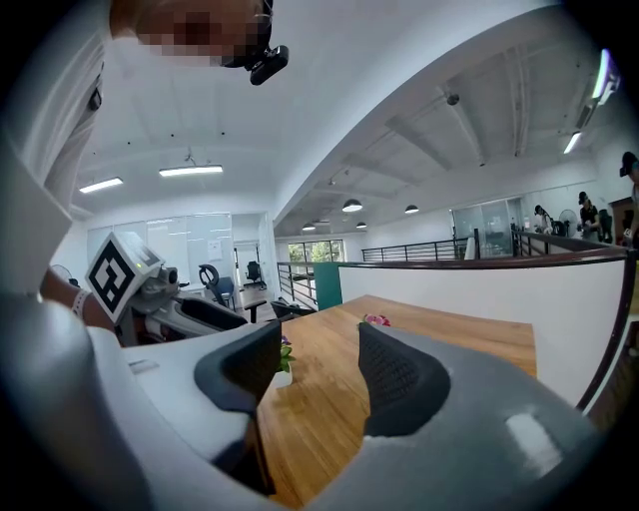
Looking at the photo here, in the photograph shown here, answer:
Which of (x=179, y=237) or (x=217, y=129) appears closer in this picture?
(x=217, y=129)

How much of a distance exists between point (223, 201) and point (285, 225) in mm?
2681

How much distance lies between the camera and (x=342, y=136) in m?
1.18

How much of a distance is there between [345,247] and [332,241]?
0.59m

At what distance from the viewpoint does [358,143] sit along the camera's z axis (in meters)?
1.25

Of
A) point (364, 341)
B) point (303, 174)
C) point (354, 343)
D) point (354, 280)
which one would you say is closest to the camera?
point (364, 341)

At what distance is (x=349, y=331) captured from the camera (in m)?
0.62

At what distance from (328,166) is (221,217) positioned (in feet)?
9.62

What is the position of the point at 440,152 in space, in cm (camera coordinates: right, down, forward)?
(328.9, -267.2, 302.6)

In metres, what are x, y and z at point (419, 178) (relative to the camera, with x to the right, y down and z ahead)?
(3.514, -2.539, 4.465)

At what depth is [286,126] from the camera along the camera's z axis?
2373 millimetres

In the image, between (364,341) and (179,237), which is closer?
(364,341)

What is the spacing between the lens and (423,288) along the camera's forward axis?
0.71 m

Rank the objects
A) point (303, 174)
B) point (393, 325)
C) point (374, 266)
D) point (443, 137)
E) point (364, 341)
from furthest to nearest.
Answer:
point (443, 137) > point (303, 174) > point (374, 266) > point (393, 325) > point (364, 341)

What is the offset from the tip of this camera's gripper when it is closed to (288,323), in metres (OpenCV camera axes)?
(-0.167, 0.348, 0.655)

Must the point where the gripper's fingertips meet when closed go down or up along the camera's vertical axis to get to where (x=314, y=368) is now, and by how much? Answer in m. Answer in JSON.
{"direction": "down", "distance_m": 0.332}

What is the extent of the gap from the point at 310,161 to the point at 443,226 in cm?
508.8

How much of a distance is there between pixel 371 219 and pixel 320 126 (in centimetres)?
514.3

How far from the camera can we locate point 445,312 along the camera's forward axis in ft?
1.92

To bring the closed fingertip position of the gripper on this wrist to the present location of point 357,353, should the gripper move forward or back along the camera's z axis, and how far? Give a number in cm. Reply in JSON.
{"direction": "forward", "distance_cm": 35.9}

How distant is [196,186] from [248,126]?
1.90 m

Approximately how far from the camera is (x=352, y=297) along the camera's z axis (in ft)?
4.12

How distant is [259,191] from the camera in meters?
3.53

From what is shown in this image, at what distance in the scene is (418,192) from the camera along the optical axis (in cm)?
479.4

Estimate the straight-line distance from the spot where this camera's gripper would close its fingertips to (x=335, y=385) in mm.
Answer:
401

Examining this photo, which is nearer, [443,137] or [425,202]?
[443,137]

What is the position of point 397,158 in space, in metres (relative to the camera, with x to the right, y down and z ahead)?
(2.124, -2.515, 3.490)
